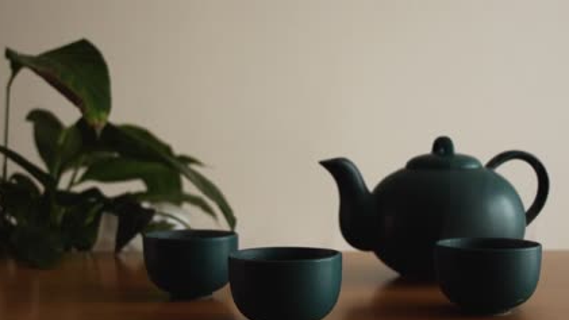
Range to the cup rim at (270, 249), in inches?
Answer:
approx. 34.2 inches
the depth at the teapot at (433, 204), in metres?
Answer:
approx. 1.011 metres
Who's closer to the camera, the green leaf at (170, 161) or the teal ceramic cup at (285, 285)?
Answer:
the teal ceramic cup
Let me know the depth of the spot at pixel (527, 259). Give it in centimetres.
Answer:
approx. 86.2 centimetres
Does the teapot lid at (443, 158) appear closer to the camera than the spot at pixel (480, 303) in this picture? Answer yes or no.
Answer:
no
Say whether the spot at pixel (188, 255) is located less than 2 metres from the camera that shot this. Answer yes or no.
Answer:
yes
